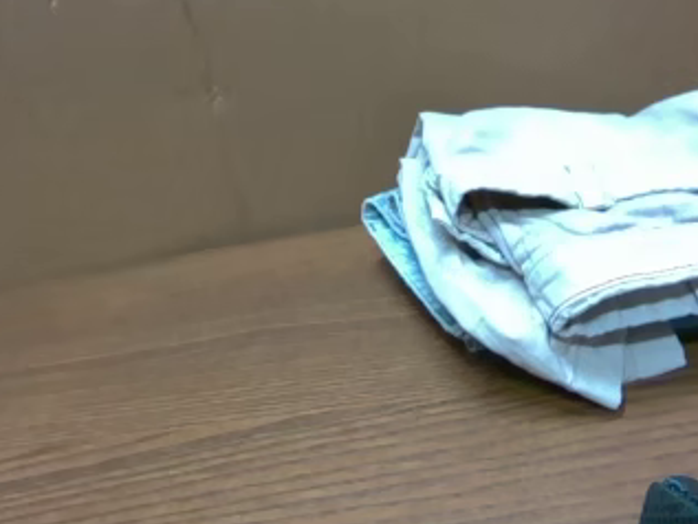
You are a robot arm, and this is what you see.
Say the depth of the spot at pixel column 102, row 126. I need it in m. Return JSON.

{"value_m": 0.594}

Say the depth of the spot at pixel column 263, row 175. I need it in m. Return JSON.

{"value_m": 0.623}

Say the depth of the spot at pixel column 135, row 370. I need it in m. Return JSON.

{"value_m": 0.491}

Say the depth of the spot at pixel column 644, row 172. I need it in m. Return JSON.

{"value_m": 0.421}

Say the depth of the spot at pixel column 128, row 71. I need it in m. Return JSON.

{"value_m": 0.573}

